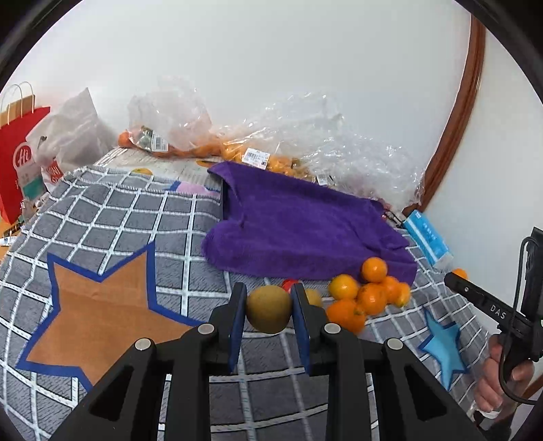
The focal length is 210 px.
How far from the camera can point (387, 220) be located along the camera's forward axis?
0.498 meters

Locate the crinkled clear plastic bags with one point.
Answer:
[305,135]

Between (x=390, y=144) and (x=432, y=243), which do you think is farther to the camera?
(x=390, y=144)

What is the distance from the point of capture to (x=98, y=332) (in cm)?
10.1

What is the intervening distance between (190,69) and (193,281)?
1.586 feet

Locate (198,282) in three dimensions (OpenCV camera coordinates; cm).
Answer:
(-6.7, 5.7, 17.8)

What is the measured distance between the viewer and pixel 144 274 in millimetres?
160

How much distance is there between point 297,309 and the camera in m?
0.093

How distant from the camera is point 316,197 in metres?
0.413

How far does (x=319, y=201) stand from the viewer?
41.6 cm

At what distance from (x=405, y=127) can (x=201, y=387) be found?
0.766 metres

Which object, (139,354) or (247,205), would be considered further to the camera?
(247,205)

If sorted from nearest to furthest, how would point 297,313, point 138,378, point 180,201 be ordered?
point 138,378 → point 297,313 → point 180,201

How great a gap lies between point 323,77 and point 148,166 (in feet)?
1.511

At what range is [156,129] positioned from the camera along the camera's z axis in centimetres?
30.9

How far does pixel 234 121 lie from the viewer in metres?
0.474

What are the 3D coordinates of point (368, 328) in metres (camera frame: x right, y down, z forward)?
(0.113, 0.123, 0.200)

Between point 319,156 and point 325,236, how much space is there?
23.4cm
